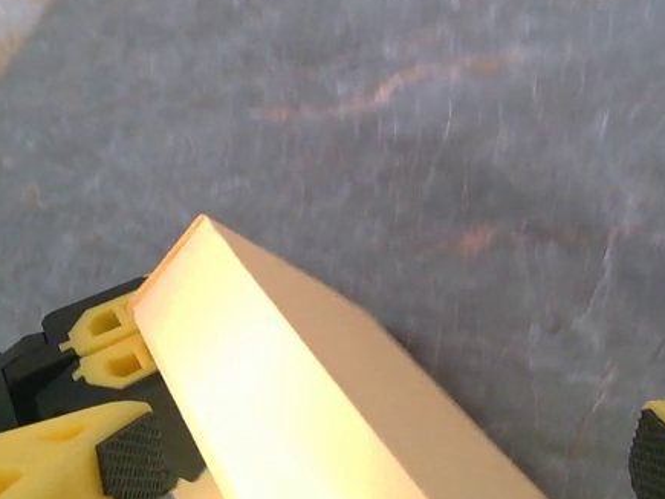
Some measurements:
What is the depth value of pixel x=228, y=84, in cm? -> 41.6cm
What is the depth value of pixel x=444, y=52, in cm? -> 32.6cm
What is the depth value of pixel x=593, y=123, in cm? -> 26.4cm
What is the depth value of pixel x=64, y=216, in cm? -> 46.1cm
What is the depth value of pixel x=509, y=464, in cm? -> 21.9cm
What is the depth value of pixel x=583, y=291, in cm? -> 24.3cm
